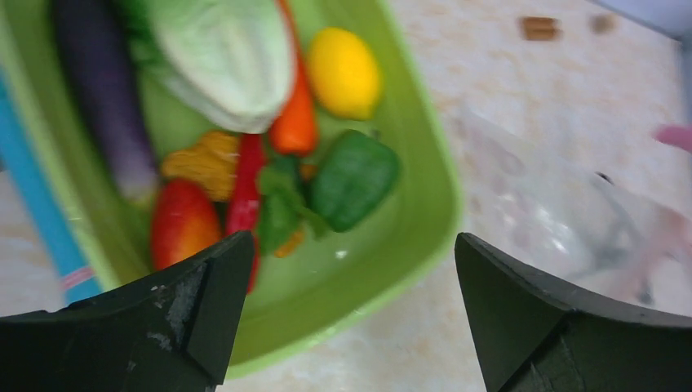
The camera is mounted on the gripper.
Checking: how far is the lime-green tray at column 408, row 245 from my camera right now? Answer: Seen from the camera, the lime-green tray at column 408, row 245 lies at a depth of 0.34 m.
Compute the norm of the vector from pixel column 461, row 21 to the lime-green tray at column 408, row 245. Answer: The distance of pixel column 461, row 21 from the lime-green tray at column 408, row 245 is about 0.31 m.
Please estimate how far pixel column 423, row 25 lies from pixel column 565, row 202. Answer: Straight-line distance, pixel column 423, row 25 to pixel column 565, row 202: 0.30 m.
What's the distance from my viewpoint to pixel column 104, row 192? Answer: The estimated depth of pixel column 104, row 192 from the camera is 0.25 m.
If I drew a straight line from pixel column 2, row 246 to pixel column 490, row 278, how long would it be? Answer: Pixel column 2, row 246 and pixel column 490, row 278 sit about 0.33 m from each other.
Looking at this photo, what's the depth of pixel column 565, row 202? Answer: Along the camera's viewing axis, pixel column 565, row 202 is 0.48 m out.
